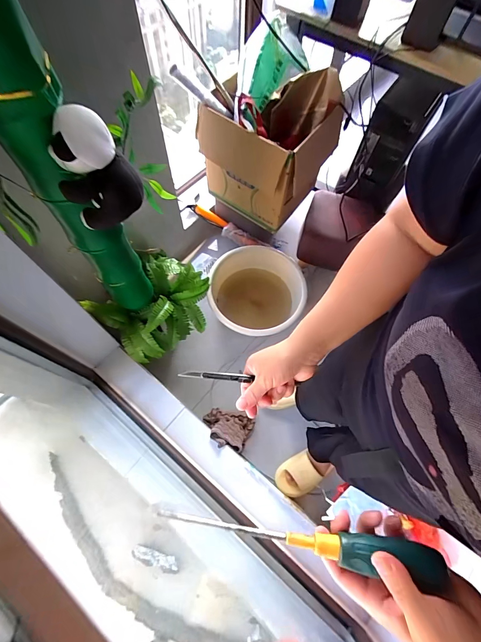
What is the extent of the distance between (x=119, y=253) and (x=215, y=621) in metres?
1.11

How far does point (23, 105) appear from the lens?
413mm

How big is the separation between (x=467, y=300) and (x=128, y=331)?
933 mm

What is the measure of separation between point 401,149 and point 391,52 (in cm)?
28.4

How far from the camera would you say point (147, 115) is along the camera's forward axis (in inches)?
39.75

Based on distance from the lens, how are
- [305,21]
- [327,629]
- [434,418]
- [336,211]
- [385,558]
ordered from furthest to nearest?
[336,211] > [305,21] > [327,629] > [385,558] > [434,418]

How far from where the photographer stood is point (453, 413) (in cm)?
19.8

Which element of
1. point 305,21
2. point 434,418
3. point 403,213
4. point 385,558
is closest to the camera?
point 434,418

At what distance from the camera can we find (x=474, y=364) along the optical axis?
0.620ft

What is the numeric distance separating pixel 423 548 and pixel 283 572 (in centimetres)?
68.3

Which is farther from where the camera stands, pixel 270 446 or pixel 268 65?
pixel 270 446

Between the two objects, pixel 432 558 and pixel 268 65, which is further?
pixel 268 65

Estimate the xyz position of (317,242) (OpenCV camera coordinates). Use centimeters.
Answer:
(29.5, -29.9, 116.9)

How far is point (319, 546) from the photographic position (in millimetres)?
266

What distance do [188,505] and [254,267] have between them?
86.0 centimetres

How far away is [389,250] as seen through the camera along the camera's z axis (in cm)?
33.3

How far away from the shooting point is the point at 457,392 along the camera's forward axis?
0.20 metres

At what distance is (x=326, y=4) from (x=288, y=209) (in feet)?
1.73

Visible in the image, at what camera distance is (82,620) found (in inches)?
5.97

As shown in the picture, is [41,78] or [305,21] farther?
[305,21]

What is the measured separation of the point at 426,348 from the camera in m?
0.22

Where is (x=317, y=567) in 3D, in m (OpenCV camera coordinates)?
(0.197, 0.628, 0.778)

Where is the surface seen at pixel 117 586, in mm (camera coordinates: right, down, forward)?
(-387, 832, 960)
